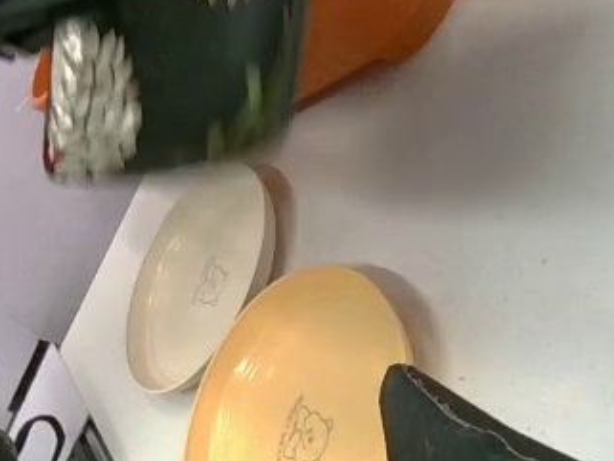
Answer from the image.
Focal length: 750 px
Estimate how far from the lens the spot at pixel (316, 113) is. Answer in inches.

approximately 23in

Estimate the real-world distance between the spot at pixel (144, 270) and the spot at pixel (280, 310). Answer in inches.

approximately 9in

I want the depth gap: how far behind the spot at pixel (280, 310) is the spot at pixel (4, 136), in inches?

approximately 12in

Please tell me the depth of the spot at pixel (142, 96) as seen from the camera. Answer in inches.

approximately 13in

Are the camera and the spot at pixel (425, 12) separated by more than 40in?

no

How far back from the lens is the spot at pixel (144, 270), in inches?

approximately 27in

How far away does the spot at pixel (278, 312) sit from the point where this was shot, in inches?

approximately 20in

